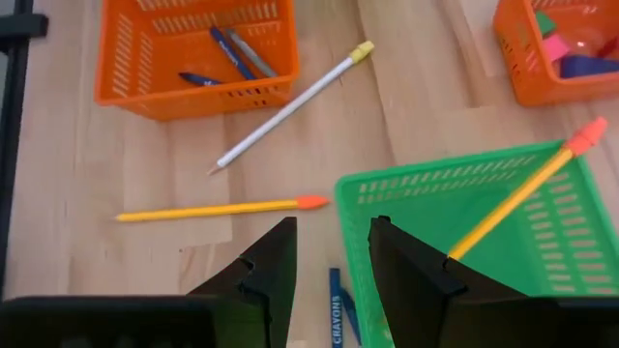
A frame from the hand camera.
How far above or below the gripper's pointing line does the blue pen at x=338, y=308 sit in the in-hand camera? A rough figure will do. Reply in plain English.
11 centimetres down.
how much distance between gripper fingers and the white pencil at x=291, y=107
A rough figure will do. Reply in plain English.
Around 18 centimetres to the white pencil at x=291, y=107.
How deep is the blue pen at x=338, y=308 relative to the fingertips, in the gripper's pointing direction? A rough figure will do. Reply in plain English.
8 centimetres along the approach axis.
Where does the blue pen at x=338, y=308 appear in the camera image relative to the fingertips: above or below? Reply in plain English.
The blue pen at x=338, y=308 appears below the fingertips in the camera image.
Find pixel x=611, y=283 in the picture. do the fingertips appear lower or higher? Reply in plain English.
In the picture, the fingertips appear higher than pixel x=611, y=283.
